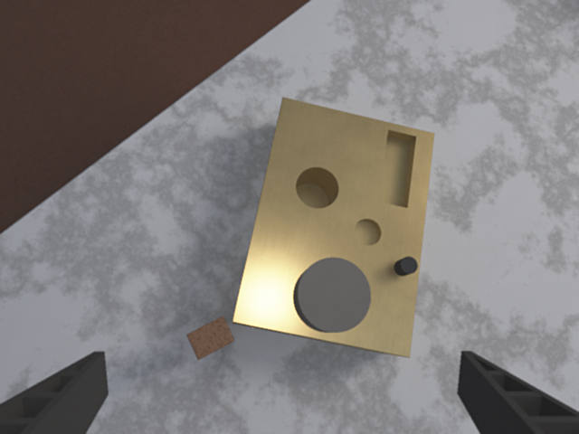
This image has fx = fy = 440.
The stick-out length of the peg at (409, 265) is 1.5 cm.
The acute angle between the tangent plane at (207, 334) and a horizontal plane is 0°.
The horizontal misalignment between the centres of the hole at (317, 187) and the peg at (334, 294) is 8.7 cm.
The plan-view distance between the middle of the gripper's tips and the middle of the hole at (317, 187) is 13.3 cm.
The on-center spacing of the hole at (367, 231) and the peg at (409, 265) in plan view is 3.9 cm.
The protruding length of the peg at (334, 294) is 2.8 cm.
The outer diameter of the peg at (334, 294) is 5.2 cm.
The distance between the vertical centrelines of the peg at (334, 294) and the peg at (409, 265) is 6.5 cm.
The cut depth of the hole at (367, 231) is 0.9 cm.
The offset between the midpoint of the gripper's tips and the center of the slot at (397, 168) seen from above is 18.5 cm.
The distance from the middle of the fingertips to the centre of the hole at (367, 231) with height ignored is 12.5 cm.
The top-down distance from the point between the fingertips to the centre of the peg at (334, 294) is 6.5 cm.
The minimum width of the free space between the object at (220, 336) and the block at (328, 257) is 0.4 cm.
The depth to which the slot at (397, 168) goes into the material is 1.1 cm.
